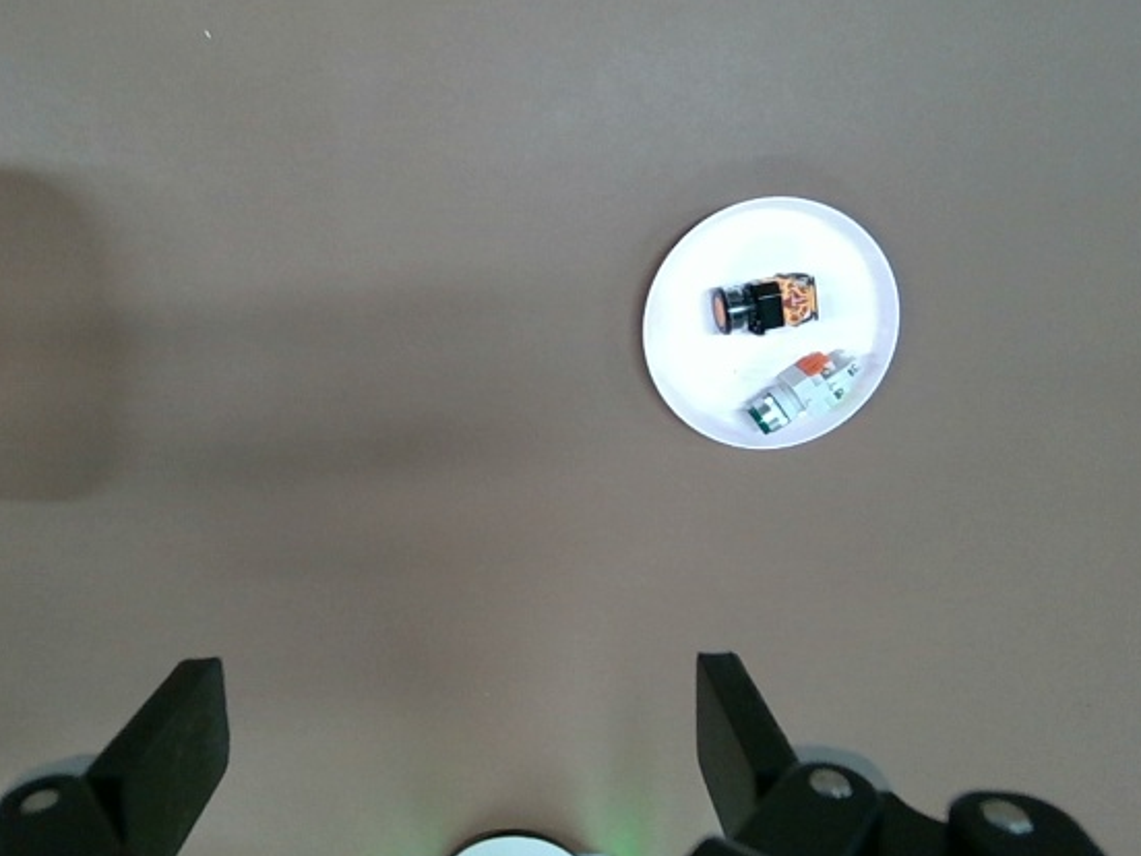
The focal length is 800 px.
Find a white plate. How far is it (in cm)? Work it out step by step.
Position in the image: (707, 375)
Endpoints: (643, 322), (898, 322)
Size in the image = 898 - 643 = 255 px
True size ≈ 18.4 cm
Depth = focal length * true size / size in the image = 800 * 18.4 / 255 = 57.7 cm
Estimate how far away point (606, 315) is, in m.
0.594
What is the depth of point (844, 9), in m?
0.541
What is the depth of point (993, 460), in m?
0.615
